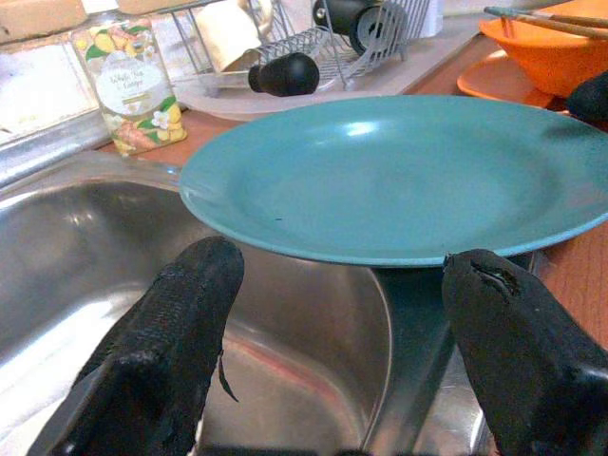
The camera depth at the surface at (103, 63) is 34.7 cm.
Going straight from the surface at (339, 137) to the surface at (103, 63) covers 23.2 cm.
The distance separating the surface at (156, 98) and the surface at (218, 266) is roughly 35.2 cm.
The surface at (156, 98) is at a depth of 38.0 cm.
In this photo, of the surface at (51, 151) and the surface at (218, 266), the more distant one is the surface at (51, 151).
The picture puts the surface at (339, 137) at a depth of 29.9 cm.
